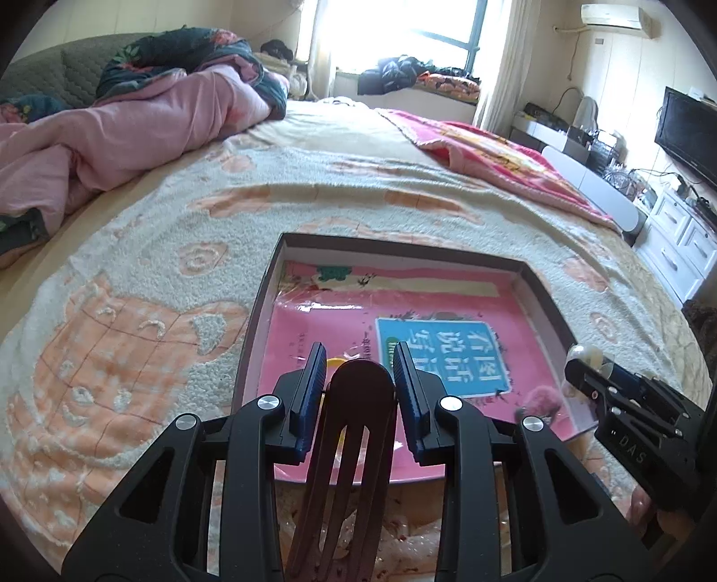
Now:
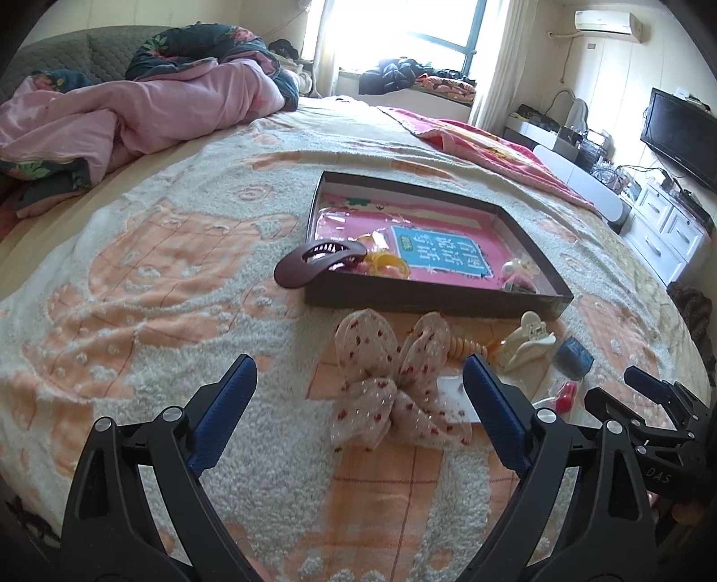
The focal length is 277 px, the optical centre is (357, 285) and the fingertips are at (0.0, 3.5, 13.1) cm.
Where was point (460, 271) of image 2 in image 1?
[468, 394]
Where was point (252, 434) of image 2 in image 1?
out of view
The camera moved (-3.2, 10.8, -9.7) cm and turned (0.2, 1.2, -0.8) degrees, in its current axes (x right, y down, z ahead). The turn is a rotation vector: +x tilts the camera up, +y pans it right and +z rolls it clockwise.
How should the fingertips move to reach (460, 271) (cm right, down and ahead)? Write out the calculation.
Same point in image 1: (468, 394)
Lens distortion: too large to triangulate
Estimated depth: about 30.2 cm
Right of the camera: about 11.8 cm
Down from the camera: about -1.6 cm
Offset = (right, down, depth) - fingertips = (11.8, -1.6, 30.2) - (0.0, 3.5, 13.1) = (11.8, -5.1, 17.1) cm
Is that point where the fingertips would close? no
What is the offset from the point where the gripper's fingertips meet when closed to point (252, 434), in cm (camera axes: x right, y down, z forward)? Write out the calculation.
Same point in image 1: out of view, so can't triangulate
Estimated depth: about 13.7 cm
Right of the camera: about -6.2 cm
Down from the camera: about 8.8 cm
Offset = (right, down, depth) - fingertips = (-6.2, 8.8, 13.7) - (0.0, 3.5, 13.1) = (-6.2, 5.3, 0.6) cm
Is that point where the fingertips would close? no
